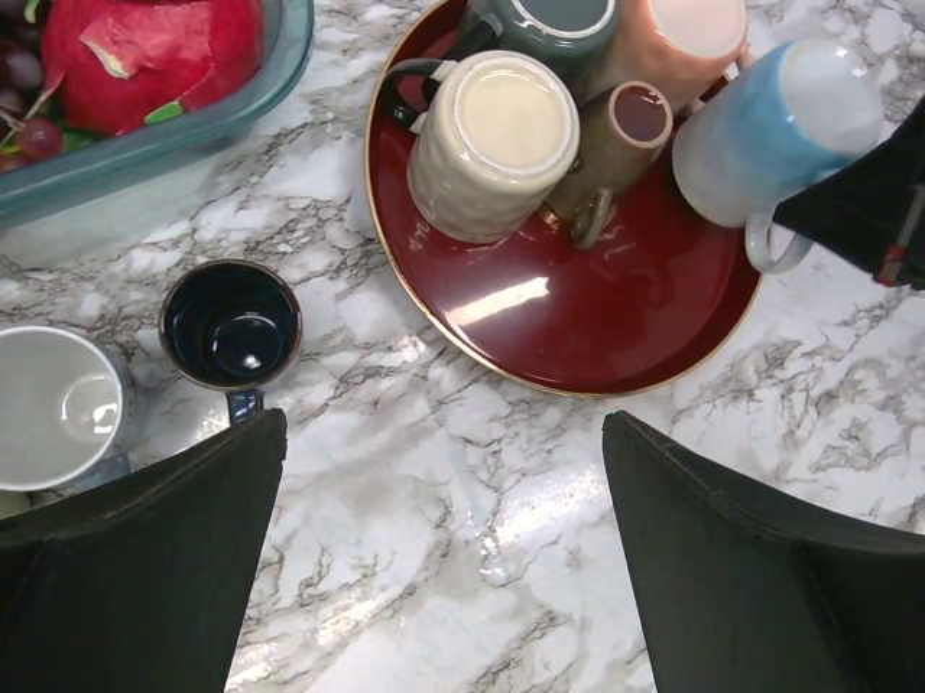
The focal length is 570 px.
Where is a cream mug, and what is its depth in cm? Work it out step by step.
Location: (490, 136)
Opposite edges: (465, 58), (516, 228)
Span in the image = √((516 - 465)² + (228 - 58)²) = 177 px
Actual span ≈ 10.2 cm
Distance = focal length · actual span / span in the image = 570 · 10.2 / 177 = 32.8 cm
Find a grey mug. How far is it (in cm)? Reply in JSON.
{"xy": [542, 22], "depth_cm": 31.3}
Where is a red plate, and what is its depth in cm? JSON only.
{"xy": [577, 309], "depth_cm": 39.5}
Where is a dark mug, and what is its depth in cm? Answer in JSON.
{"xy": [230, 325], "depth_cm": 32.1}
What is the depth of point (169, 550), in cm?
9.3
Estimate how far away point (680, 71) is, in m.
0.34
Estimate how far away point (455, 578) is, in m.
0.36
